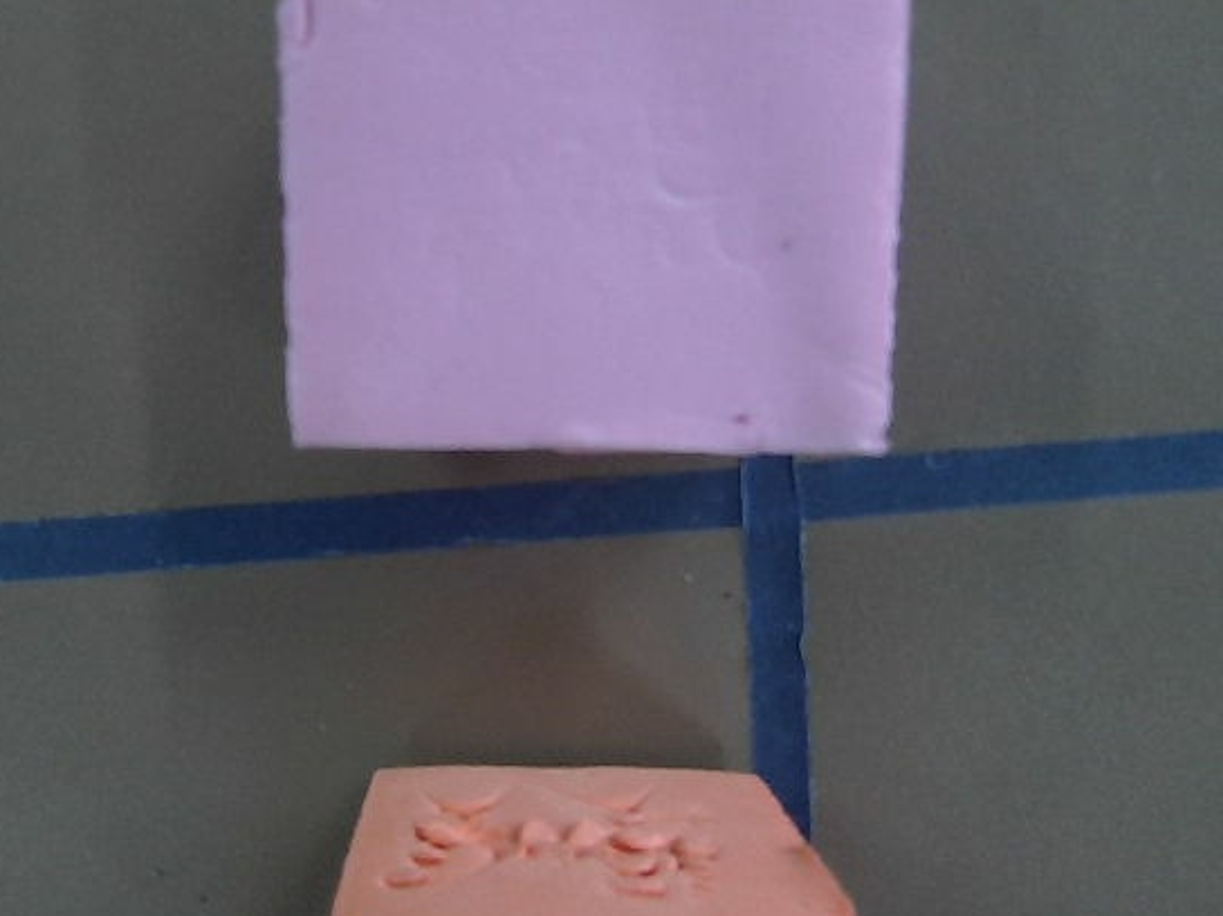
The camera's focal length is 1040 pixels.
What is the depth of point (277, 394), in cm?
16.5
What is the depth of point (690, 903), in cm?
12.3
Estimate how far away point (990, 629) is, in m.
0.173
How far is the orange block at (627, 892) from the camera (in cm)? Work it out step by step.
True size ≈ 6.1 cm
Edges: (337, 892), (844, 892)
Size in pixels = 844 − 337 = 507 px
Distance from the camera = focal length × true size / size in pixels = 1040 × 6.1 / 507 = 12.5 cm
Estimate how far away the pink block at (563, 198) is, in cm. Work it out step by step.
True size ≈ 6.2 cm
Edges: (283, 198), (898, 198)
Size in pixels = 898 − 283 = 615 px
Distance from the camera = focal length × true size / size in pixels = 1040 × 6.2 / 615 = 10.5 cm
